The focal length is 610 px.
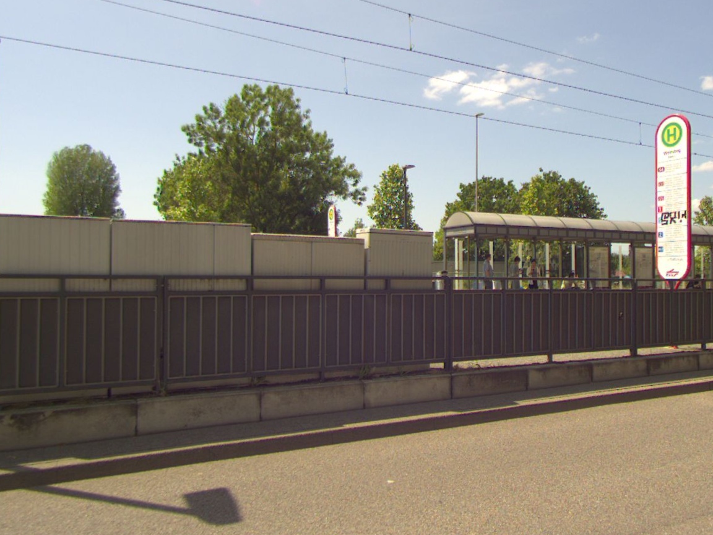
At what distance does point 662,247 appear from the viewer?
27.6 ft

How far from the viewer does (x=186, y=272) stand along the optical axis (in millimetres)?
5211

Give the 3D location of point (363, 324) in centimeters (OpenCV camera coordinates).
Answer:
(8, 54, 596)

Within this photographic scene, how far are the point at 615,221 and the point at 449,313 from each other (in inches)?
753

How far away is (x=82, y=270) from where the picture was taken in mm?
4944

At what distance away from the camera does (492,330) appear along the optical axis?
6.59 metres

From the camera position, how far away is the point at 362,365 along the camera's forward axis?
5947 mm

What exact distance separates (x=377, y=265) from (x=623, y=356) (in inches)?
138

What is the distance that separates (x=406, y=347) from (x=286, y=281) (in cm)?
142

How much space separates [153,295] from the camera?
16.8 ft

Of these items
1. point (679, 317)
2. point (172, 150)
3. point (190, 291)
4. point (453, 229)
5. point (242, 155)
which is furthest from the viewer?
point (172, 150)

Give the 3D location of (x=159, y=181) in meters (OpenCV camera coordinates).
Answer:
(-17.85, -7.59, 56.76)

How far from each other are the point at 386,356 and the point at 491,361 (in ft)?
4.38

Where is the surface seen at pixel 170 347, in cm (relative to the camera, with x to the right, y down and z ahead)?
(-153, 63, 517)

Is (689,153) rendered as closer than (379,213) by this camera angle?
Yes

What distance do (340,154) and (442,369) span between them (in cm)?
5030

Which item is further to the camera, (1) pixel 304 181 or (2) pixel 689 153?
(1) pixel 304 181

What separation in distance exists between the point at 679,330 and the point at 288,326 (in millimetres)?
5594

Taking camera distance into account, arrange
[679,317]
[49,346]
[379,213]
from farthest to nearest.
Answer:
[379,213]
[679,317]
[49,346]

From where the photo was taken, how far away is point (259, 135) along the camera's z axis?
49029mm

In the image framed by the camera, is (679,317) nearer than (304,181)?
Yes

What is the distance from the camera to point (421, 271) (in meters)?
6.28

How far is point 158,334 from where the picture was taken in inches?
203
